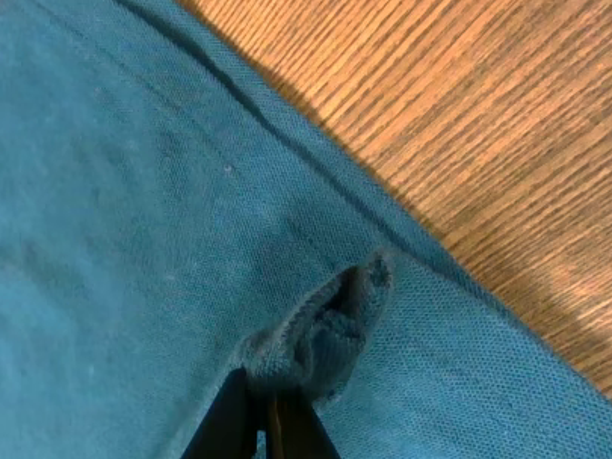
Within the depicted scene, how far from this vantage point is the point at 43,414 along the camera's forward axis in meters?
0.222

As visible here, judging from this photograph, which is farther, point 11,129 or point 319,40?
point 11,129

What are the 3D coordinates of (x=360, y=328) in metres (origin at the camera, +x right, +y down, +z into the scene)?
(0.016, 0.029, 0.149)

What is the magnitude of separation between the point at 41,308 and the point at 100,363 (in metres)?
0.040

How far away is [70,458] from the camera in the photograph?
0.217 metres

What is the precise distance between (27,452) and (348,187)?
0.688 ft

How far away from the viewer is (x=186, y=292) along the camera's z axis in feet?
0.580

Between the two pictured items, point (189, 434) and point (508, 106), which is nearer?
point (508, 106)

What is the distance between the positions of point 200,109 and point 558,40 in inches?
4.18

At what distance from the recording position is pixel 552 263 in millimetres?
132

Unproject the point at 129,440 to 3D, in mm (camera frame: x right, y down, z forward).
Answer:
(-73, 87, 199)

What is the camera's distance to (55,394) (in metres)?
0.216

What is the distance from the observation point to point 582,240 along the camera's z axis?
12.9 centimetres

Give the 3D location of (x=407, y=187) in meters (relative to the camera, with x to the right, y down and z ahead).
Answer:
(0.029, -0.012, 0.145)

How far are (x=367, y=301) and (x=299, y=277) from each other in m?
0.024

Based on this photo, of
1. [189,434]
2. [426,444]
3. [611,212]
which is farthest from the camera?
[189,434]

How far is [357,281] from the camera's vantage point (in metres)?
0.147

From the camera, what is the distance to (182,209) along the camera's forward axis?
17.3 cm

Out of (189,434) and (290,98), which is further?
(189,434)

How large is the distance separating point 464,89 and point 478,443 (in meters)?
0.097

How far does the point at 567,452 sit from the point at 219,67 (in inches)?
5.87

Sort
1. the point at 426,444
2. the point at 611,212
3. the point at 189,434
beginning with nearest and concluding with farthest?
the point at 611,212 < the point at 426,444 < the point at 189,434

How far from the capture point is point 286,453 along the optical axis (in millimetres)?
62
